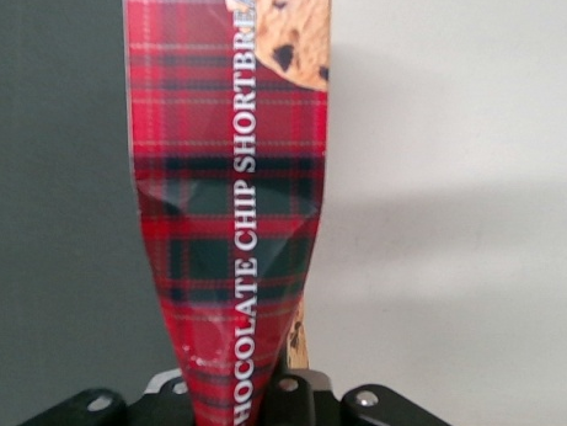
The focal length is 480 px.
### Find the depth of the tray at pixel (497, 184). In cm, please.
19.0 cm

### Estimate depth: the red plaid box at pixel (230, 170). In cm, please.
8.1 cm

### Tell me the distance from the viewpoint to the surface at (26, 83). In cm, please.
21.0 cm

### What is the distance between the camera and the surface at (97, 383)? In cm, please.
25.9 cm

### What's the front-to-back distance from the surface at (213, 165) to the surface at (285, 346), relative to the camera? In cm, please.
4.4 cm

